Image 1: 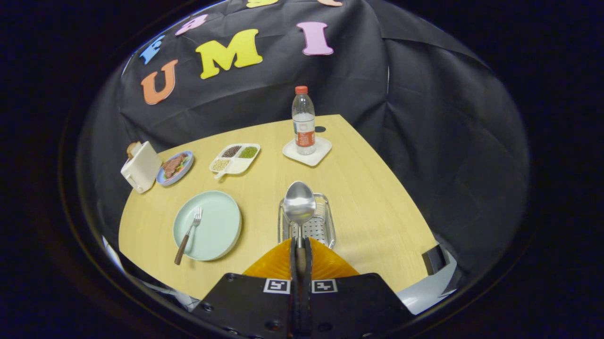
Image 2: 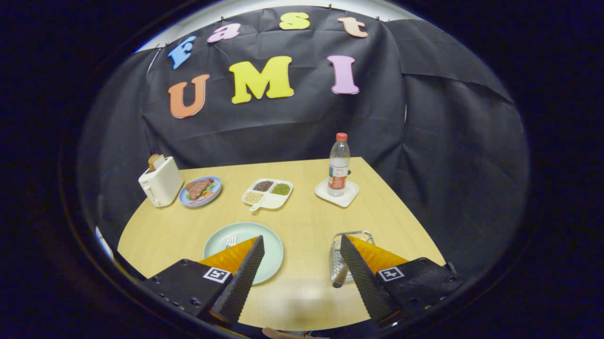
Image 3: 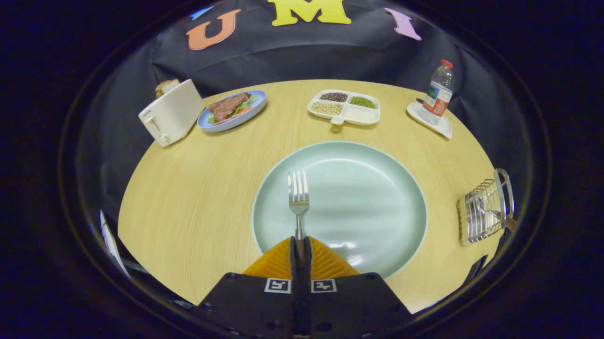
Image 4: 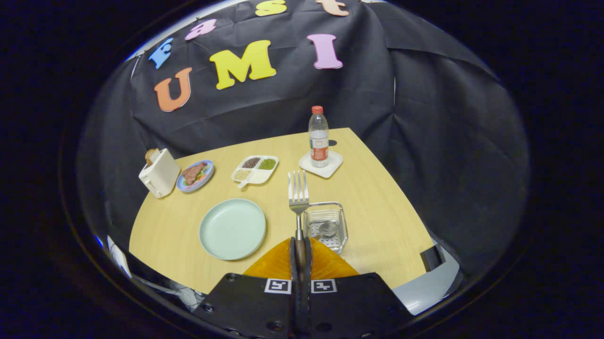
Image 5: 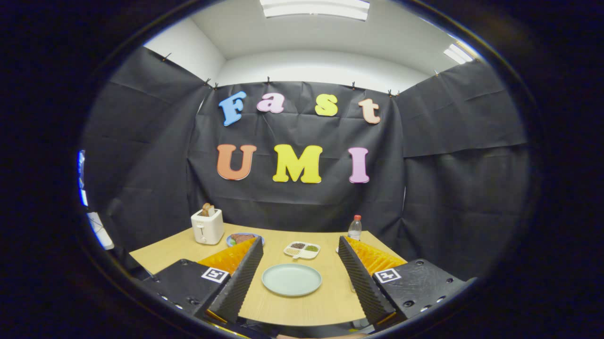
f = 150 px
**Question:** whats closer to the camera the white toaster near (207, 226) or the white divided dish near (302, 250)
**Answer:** the white toaster

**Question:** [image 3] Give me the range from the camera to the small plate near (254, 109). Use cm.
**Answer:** 30.2 cm

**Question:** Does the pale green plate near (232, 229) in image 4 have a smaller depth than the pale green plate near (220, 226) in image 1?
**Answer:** nope

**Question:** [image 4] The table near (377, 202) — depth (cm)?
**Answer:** 37.6 cm

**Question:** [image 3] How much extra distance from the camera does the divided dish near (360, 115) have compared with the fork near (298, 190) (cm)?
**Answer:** 10.0 cm

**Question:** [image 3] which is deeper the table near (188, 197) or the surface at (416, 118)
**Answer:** the surface at (416, 118)

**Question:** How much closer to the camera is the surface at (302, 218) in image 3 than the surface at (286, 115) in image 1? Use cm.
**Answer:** 63.4 cm

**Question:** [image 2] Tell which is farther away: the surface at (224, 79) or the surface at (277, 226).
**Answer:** the surface at (224, 79)

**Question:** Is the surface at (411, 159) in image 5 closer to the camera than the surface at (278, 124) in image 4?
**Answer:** nope

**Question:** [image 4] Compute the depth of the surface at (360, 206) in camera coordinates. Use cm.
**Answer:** 37.7 cm

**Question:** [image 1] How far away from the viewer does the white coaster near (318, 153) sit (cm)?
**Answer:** 46.2 cm

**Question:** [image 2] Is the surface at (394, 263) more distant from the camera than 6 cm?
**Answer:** yep

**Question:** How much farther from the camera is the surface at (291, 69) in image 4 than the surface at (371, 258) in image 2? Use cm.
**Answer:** 54.5 cm

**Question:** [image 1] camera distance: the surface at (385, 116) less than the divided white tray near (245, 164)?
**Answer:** nope

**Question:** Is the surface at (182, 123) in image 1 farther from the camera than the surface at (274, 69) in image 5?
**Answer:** nope

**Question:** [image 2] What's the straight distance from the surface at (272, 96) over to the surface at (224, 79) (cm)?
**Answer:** 32.9 cm

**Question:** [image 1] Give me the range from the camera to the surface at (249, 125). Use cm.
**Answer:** 79.1 cm

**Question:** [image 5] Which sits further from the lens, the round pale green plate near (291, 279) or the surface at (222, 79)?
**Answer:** the surface at (222, 79)

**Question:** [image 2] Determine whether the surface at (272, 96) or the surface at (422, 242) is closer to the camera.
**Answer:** the surface at (422, 242)

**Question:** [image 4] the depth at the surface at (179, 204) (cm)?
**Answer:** 42.5 cm

